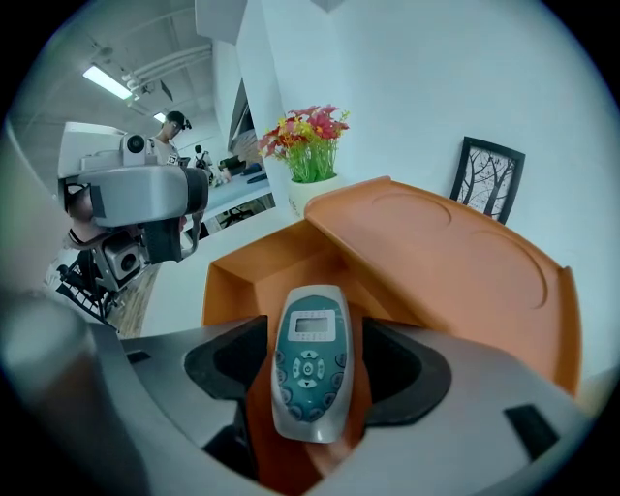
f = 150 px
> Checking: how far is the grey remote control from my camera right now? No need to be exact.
3 inches
